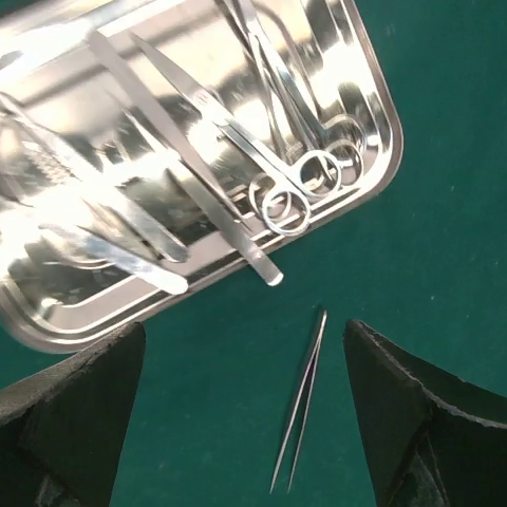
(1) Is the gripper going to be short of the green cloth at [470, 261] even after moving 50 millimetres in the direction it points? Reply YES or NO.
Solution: YES
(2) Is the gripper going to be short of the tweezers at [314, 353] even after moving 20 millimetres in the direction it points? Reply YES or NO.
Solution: YES
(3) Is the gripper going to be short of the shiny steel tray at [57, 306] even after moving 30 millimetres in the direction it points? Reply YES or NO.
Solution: YES
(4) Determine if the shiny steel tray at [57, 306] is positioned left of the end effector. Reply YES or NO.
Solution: YES
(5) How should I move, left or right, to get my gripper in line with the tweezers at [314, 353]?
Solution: right
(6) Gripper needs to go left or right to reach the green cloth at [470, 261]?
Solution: right
